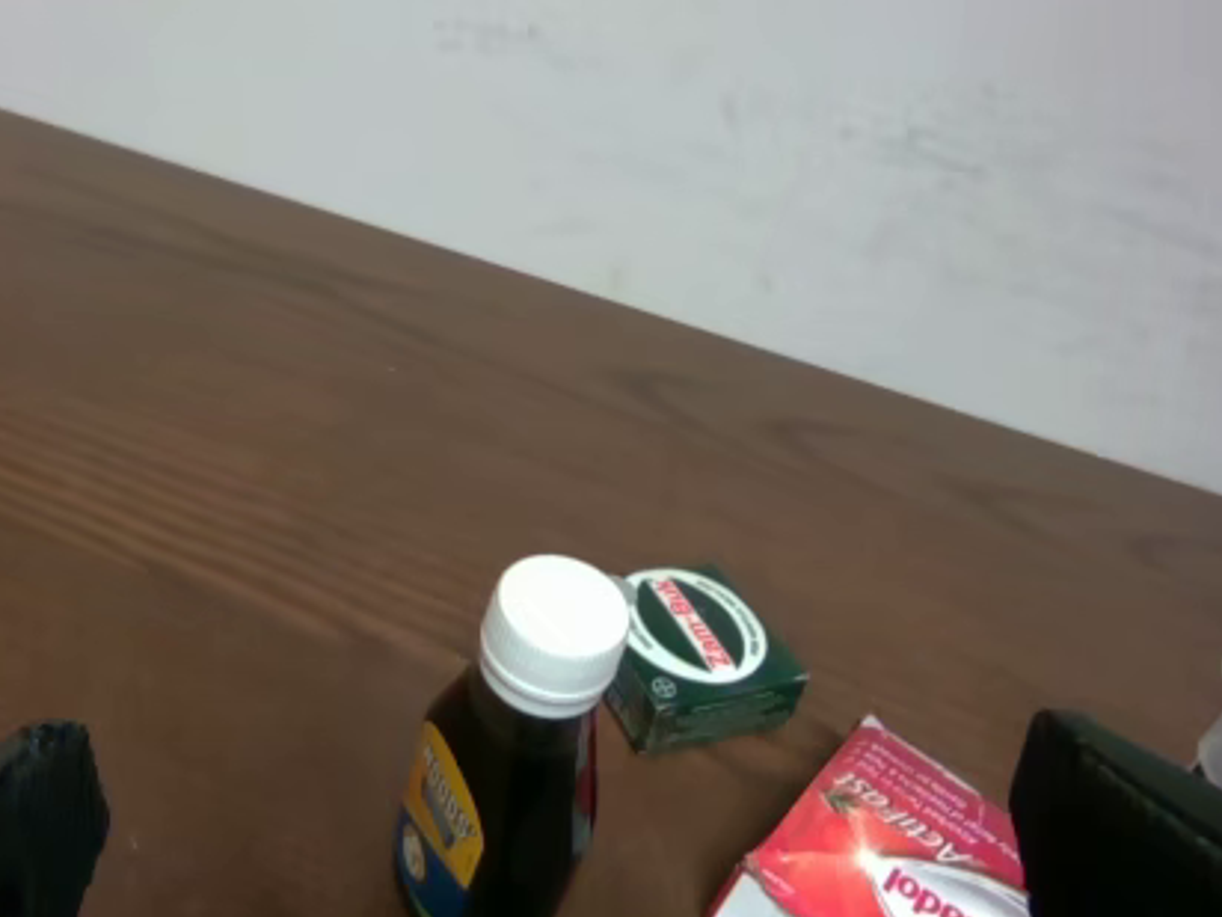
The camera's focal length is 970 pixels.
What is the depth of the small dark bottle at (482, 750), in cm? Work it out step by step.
Real size ≈ 4.1 cm
Edges: (422, 737), (595, 775)
Apparent size = √((595 − 422)² + (775 − 737)²) = 177 px
Distance from the camera = focal length × real size ÷ apparent size = 970 × 4.1 ÷ 177 = 22.5 cm
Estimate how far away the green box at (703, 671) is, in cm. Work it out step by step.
Real size ≈ 6.0 cm
Edges: (686, 572), (716, 738)
Apparent size = √((716 − 686)² + (738 − 572)²) = 169 px
Distance from the camera = focal length × real size ÷ apparent size = 970 × 6.0 ÷ 169 = 34.4 cm
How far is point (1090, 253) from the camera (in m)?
0.540
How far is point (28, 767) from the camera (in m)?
0.083
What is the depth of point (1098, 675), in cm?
41.2
